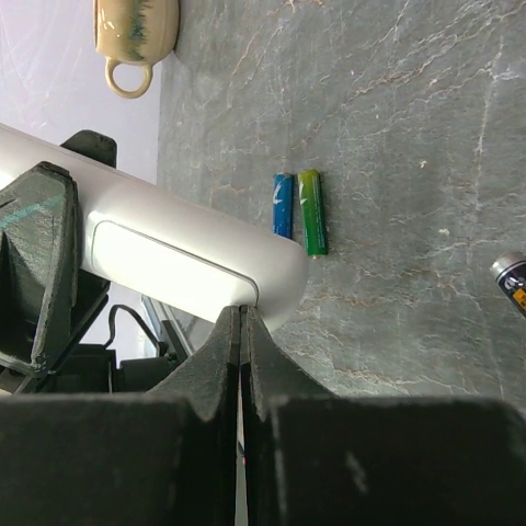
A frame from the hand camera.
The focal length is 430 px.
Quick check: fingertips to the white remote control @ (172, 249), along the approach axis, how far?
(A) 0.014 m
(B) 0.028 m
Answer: (A)
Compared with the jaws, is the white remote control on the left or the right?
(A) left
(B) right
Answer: (A)
